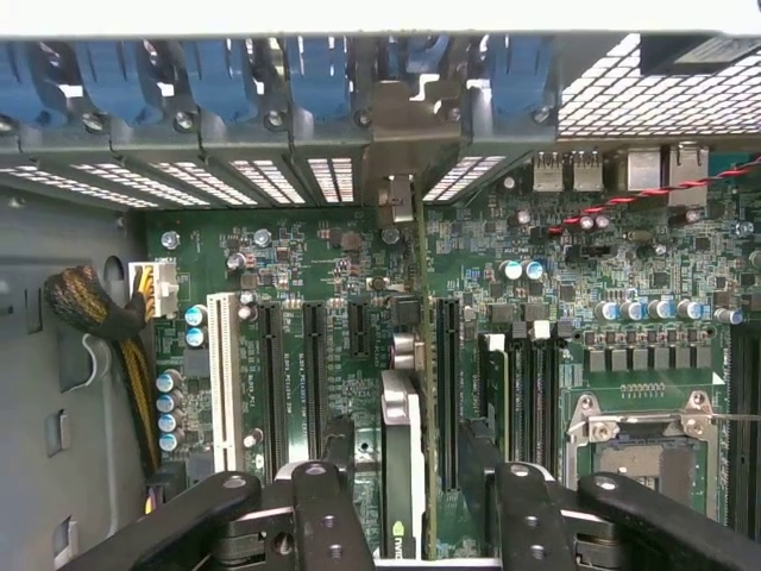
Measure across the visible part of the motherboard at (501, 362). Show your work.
Physical size ≈ 27.1 cm
Edges: (157, 382), (730, 349)
Size in pixels = √((730 - 157)² + (382 - 349)²) = 574 px
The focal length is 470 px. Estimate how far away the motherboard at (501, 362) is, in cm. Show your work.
Depth = focal length × physical size / size in pixels = 470 × 27.1 / 574 = 22.2 cm
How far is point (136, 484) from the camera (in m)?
0.206
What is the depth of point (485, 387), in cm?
21.1
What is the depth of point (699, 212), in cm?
22.0
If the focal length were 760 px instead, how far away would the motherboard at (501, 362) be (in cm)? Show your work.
Depth = focal length × physical size / size in pixels = 760 × 27.1 / 574 = 35.9 cm
